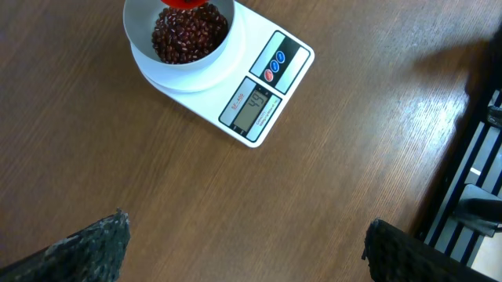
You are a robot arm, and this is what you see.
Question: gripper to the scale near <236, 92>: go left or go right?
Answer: Left, judging by the image.

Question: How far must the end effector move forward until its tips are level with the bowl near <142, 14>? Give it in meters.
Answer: 0.258 meters.

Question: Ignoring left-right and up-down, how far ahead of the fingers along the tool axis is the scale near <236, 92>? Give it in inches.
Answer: 9.7 inches or so.

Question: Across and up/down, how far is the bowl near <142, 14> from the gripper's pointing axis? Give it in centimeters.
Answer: Shift 12.7 centimeters to the left and 7.6 centimeters up.

